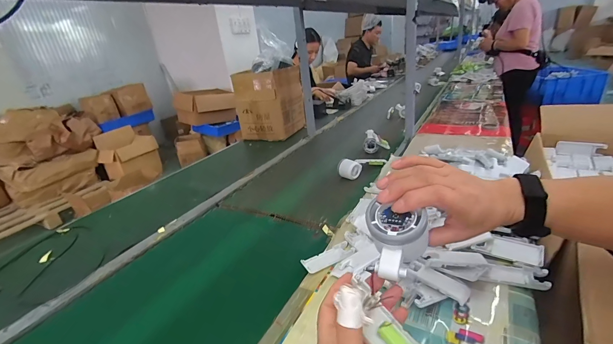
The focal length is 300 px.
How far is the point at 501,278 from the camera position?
49.4 cm

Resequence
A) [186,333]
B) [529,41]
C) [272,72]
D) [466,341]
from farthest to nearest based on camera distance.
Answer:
1. [529,41]
2. [272,72]
3. [186,333]
4. [466,341]

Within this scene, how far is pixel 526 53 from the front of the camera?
1962 millimetres

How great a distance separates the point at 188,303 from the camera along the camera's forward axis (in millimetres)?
607

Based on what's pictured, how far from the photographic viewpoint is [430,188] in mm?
290

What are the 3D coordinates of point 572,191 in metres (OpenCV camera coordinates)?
(0.281, 0.020, 0.318)

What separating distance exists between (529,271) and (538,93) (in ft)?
7.418

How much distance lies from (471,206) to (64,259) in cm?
86.1

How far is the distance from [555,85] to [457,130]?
1570mm

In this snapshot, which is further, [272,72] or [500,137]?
[272,72]

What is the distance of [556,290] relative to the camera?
0.497 meters

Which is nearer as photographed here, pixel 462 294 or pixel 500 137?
pixel 462 294

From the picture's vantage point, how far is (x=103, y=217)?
0.873 meters

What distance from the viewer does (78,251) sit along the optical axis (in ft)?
2.421

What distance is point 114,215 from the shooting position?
0.880m

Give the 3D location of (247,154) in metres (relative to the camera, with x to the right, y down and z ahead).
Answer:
(-0.282, -0.084, 1.424)

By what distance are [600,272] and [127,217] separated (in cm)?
101.5

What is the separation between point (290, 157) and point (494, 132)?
76.0cm

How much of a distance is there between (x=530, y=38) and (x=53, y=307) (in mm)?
2644

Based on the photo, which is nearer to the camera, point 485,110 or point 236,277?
point 236,277

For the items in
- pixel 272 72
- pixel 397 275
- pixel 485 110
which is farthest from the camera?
pixel 485 110

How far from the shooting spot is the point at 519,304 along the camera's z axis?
45.1 cm

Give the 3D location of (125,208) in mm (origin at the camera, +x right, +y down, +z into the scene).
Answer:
(-550, 111, 912)
